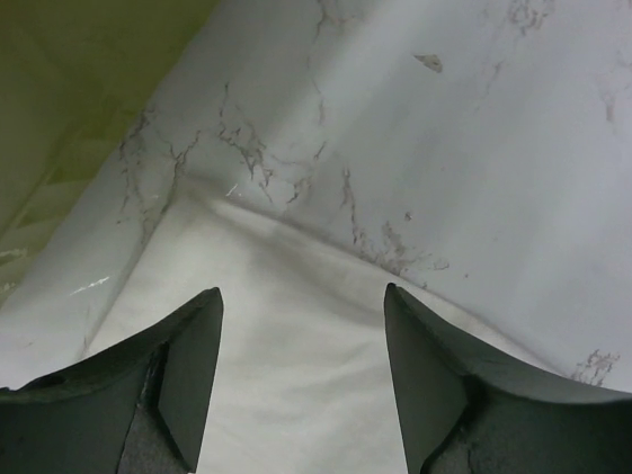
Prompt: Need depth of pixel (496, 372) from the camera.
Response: 8.0 centimetres

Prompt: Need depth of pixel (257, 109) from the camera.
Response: 18.0 centimetres

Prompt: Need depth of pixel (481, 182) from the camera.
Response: 18.5 centimetres

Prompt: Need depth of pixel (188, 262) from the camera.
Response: 18.9 centimetres

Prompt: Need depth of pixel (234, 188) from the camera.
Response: 18.4 centimetres

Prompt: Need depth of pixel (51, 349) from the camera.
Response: 19.4 centimetres

